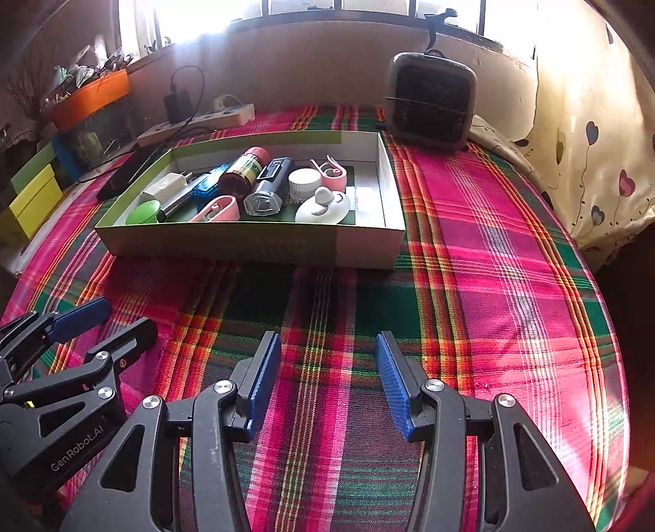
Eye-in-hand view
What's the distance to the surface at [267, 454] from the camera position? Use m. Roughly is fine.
Approximately 0.09 m.

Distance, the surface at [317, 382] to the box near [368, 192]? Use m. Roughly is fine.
Approximately 0.16 m.

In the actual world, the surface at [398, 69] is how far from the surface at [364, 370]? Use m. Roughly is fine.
Approximately 0.33 m.

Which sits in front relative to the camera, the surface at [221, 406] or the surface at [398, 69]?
The surface at [221, 406].

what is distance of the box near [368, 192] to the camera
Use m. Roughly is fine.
Approximately 0.21 m.

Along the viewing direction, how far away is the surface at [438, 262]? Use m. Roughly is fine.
Approximately 0.16 m.

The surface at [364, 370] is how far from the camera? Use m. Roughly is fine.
Approximately 0.12 m.

